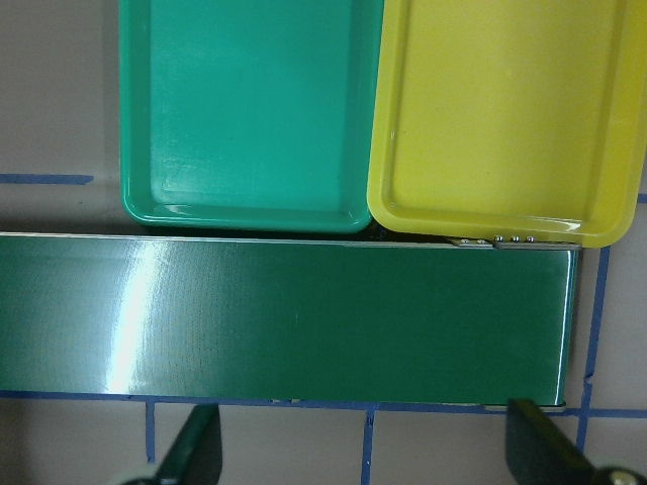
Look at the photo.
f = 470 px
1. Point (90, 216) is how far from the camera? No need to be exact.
19 in
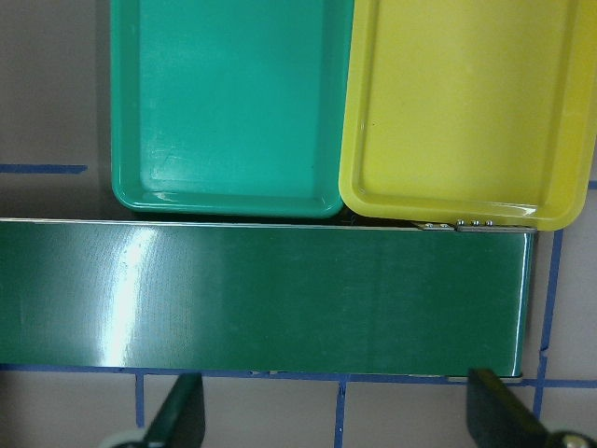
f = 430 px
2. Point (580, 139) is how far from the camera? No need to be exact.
18 in
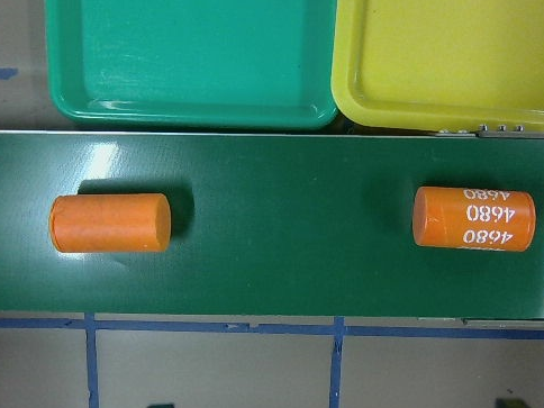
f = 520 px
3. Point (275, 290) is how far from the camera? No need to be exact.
17 in
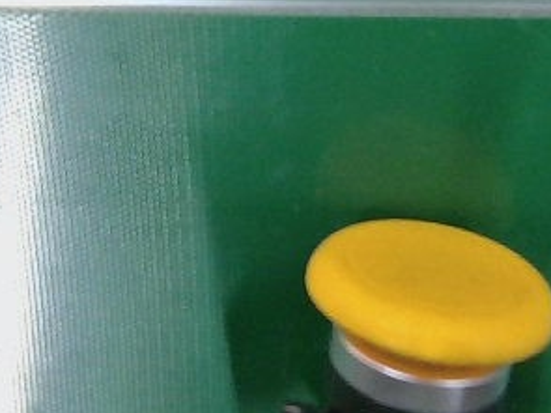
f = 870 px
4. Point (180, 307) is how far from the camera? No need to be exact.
6 in
